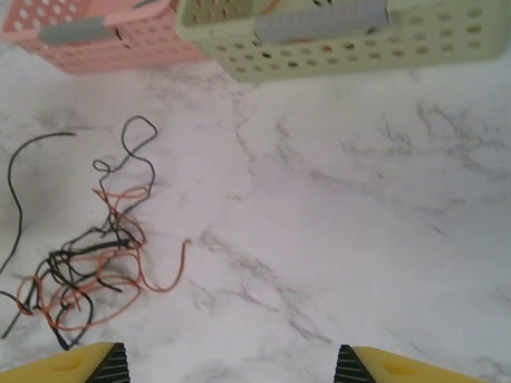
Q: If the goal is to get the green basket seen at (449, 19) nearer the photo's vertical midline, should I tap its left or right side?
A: right
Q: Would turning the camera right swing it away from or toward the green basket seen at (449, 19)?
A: toward
